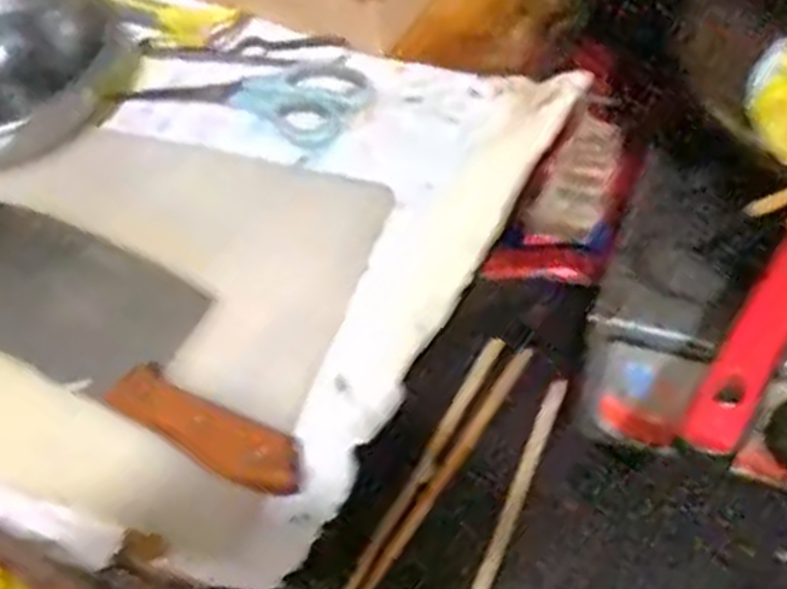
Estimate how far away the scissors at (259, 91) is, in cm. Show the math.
Opposite edges: (143, 45), (363, 112)
Actual span parallel to the image plane ≈ 16.2 cm
Apparent span = √((363 - 143)² + (112 - 45)²) = 230 px
Focal length ≈ 1030 px
Distance from the camera = focal length × actual span / apparent span = 1030 × 16.2 / 230 = 72.5 cm
